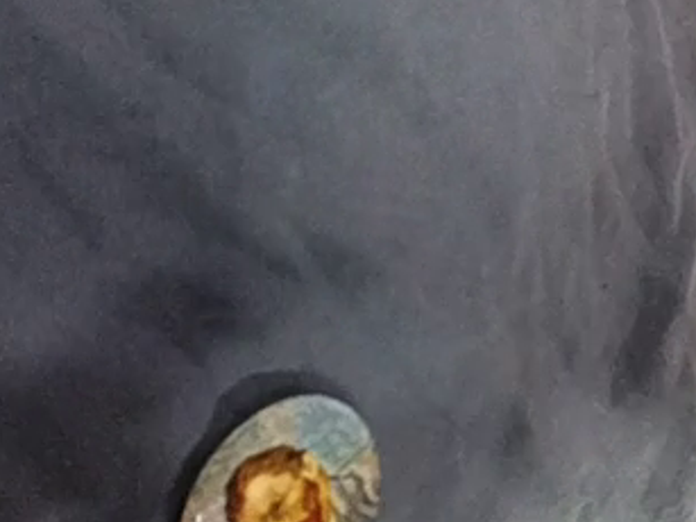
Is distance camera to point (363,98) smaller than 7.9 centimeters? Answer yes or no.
no
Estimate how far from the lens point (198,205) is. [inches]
The camera is 4.4 inches from point (198,205).
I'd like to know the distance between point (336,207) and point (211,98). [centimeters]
Somewhere around 3.0 centimeters.
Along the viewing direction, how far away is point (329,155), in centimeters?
Close to 12.7 centimeters.
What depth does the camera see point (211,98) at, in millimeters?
About 110 millimeters from the camera.
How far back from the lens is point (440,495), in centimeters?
Close to 15.9 centimeters.
